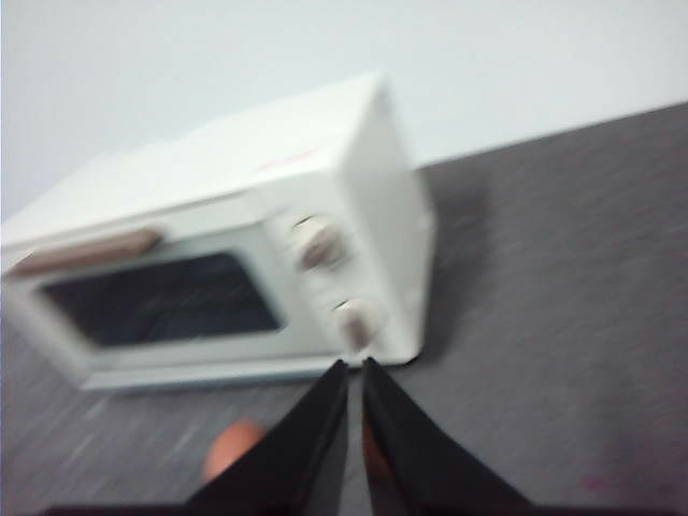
(1) Is the oven at [235, 248] on the left or right of the gripper as seen in the photo? Answer in JSON.
Solution: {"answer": "left"}
(2) Tell me whether the egg at [231, 448] is left or right of the end effector. Answer in JSON.
Solution: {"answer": "left"}
(3) Advance the TCP 10 centimeters along its approach direction: would it remain short of the oven at [235, 248]? Answer in JSON.
Solution: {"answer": true}
(4) How deep is the egg at [231, 448] relative to the fingertips, in the gripper's pointing direction? Answer in cm. Roughly is fine. Answer in JSON.
Solution: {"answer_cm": 18}
